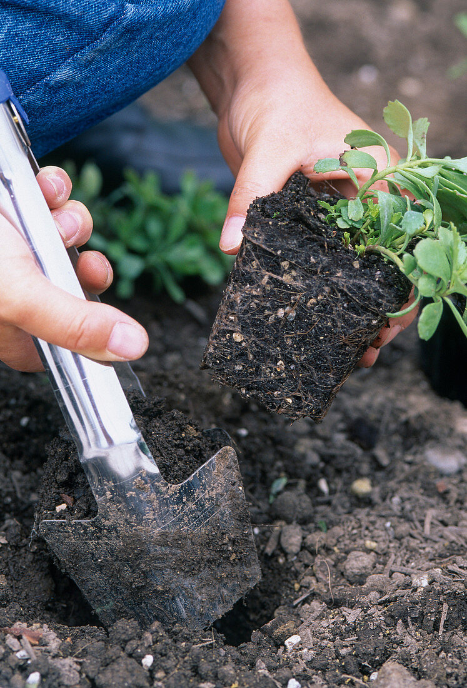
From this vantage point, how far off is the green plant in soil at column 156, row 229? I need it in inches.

19.6 inches.

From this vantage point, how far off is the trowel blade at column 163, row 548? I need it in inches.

11.9 inches.

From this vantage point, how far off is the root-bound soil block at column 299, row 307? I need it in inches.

11.8 inches.

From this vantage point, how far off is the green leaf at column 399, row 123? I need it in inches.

11.9 inches.

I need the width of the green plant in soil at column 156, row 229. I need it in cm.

10.5 centimeters.

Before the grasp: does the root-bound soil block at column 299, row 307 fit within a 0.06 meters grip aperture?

No.

